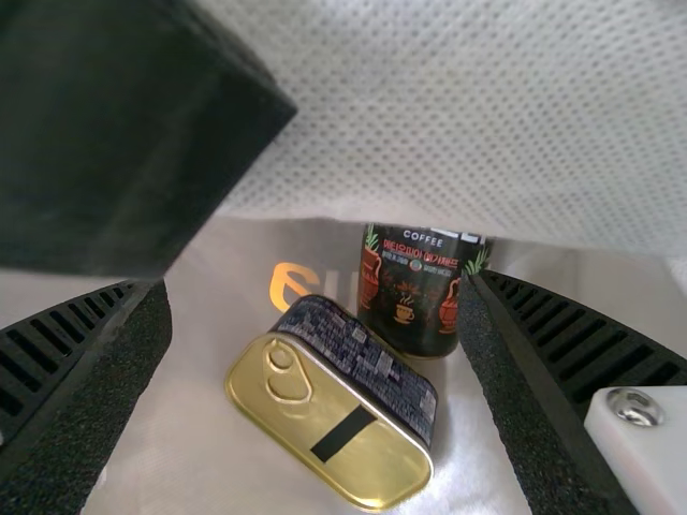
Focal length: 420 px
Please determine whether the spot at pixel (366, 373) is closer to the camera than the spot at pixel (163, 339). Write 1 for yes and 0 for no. 0
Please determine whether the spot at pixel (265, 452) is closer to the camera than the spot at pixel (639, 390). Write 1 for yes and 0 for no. 0
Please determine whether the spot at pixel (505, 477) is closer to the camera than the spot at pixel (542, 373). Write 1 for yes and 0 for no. 0
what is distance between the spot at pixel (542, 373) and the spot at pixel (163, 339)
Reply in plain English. Around 9.3 centimeters.
